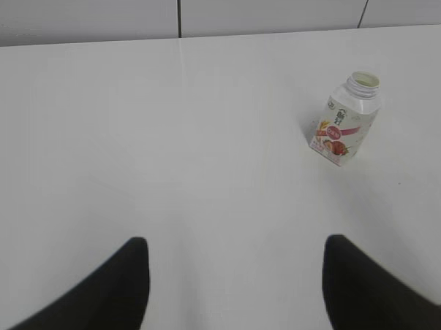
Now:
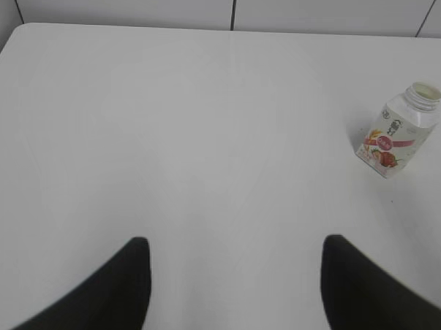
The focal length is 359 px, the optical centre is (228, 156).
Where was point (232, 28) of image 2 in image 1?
[180, 35]
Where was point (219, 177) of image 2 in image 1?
[179, 184]
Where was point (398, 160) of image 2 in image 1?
[348, 147]
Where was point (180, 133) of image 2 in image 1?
[135, 145]
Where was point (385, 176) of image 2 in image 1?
[339, 164]
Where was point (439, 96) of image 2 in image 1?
[378, 83]
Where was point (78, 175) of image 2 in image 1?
[31, 199]
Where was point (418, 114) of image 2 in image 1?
[361, 101]
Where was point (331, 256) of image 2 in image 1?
on the gripper
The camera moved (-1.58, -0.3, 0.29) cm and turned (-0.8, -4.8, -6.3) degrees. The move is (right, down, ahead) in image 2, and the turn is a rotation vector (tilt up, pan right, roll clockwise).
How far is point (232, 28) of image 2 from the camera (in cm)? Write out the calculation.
In image 1: (180, 35)
Lens distortion: small
With the camera's turn undone = (180, 35) rotated by (0.8, 4.8, 6.3) degrees = (224, 27)
Shift in x = 224 - 232 = -8 px, too small to triangulate
Depth ≈ 71.4 cm
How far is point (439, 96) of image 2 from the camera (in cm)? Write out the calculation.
In image 1: (378, 83)
Lens distortion: small
With the camera's turn undone = (378, 83) rotated by (0.8, 4.8, 6.3) degrees = (423, 94)
Shift in x = 423 - 439 = -16 px
Pixels from centre = 423 - 228 = 195 px
Depth = (focal length * move right - pixels from centre * move ahead) / shift = (359 * (-1.58) - 195 * 0.29) / (-16) = (-567.22 - 56.55) / (-16) = -623.77 / (-16) = 39.0 cm
